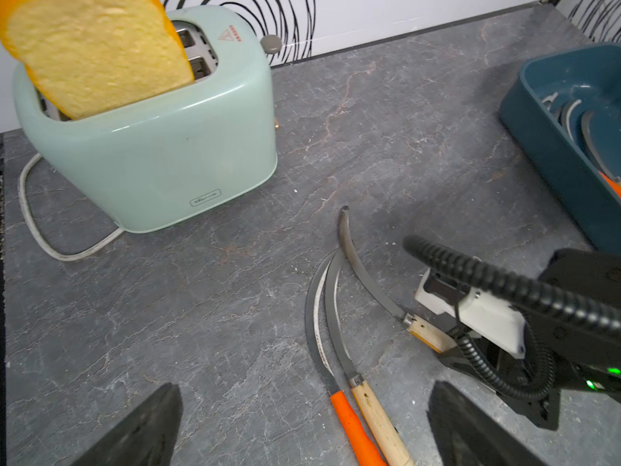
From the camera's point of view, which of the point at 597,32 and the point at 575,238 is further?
the point at 597,32

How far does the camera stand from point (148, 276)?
33.4 centimetres

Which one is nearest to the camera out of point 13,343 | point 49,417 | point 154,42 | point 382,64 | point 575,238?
point 154,42

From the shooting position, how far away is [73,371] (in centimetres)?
28.9

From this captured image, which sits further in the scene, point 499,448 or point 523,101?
point 523,101

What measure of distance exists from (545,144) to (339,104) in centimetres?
31.8

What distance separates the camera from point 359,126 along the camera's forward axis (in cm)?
45.7

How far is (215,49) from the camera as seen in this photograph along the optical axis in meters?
0.261

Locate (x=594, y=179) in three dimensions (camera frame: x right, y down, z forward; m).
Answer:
(0.371, -0.065, 0.365)

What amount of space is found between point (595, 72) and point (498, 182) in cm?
29.5

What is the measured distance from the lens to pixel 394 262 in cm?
36.9

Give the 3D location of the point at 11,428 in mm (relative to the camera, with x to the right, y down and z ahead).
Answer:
(-304, 186, 265)

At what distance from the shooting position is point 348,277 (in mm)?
356

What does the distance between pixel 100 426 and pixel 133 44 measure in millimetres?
337

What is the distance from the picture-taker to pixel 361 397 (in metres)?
0.288

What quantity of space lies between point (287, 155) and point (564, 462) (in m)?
0.483

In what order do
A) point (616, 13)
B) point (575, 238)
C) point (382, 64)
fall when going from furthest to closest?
1. point (616, 13)
2. point (382, 64)
3. point (575, 238)

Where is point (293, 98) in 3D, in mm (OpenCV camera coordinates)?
(-30, -216, 469)

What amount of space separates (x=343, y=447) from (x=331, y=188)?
30.1cm

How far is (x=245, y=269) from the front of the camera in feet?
1.143

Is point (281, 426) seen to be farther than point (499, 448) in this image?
Yes

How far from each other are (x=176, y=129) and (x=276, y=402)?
0.279 m

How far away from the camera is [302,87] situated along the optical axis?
48.1 cm
